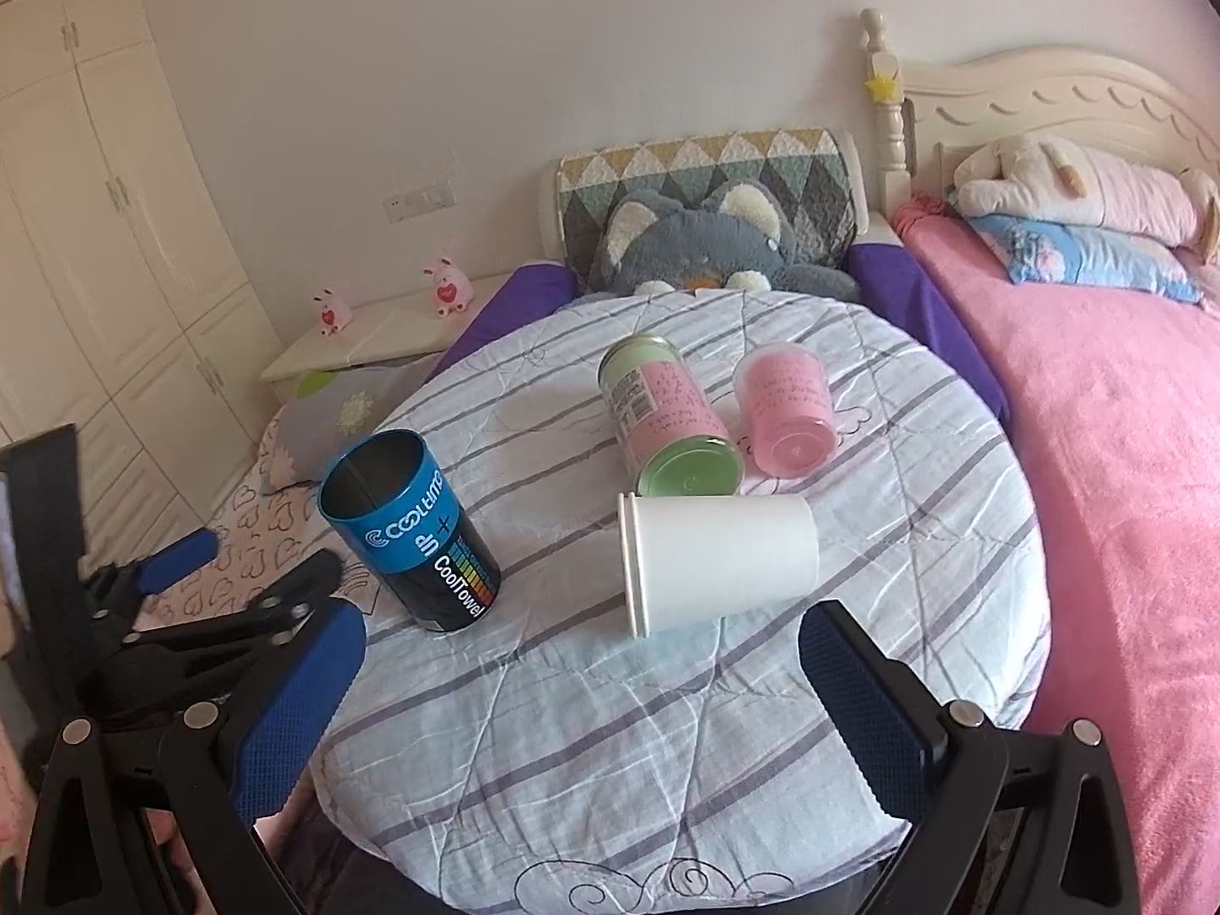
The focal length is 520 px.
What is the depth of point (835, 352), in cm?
39.5
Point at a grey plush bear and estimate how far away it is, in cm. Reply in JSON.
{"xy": [736, 243], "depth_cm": 90.6}
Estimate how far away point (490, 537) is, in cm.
34.2
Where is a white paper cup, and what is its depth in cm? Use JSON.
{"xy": [698, 558], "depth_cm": 22.2}
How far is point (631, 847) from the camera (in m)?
0.18
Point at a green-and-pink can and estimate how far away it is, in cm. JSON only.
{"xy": [679, 448], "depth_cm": 27.9}
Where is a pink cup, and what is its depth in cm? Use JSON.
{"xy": [782, 395], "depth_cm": 29.6}
